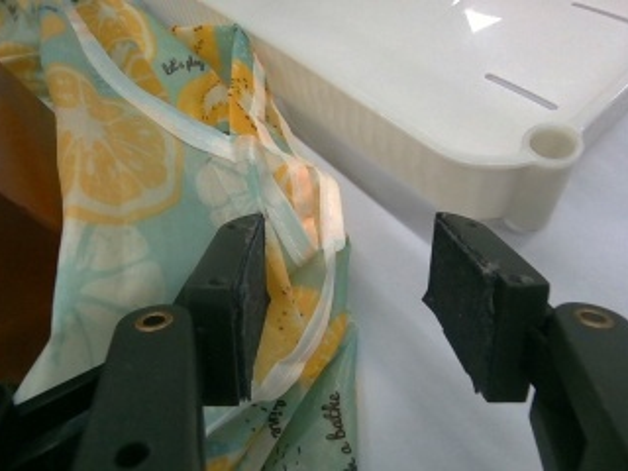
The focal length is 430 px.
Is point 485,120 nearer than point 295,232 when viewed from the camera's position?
No

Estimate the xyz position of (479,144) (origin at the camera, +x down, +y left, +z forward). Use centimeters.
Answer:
(-3.7, -6.8, 17.3)

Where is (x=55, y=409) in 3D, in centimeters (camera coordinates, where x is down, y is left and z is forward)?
(2.5, 3.7, 6.2)

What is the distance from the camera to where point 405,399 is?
131mm

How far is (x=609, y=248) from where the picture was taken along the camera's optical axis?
14.2 cm

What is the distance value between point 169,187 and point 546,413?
0.09 m

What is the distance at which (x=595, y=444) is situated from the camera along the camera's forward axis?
5.1 centimetres

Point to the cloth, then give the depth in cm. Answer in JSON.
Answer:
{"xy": [205, 197], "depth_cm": 10.0}

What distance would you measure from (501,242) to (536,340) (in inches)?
0.87

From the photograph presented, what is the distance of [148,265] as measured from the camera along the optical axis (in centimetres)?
9.1

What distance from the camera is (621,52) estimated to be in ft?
0.60

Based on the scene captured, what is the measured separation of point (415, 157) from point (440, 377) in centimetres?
7.4

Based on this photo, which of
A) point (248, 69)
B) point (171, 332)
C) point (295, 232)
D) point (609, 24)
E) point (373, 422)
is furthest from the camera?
point (609, 24)

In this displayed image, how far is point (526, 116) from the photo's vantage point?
17.5 centimetres

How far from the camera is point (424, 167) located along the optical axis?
14.8cm

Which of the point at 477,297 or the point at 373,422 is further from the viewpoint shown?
the point at 373,422

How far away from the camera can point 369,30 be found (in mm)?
230
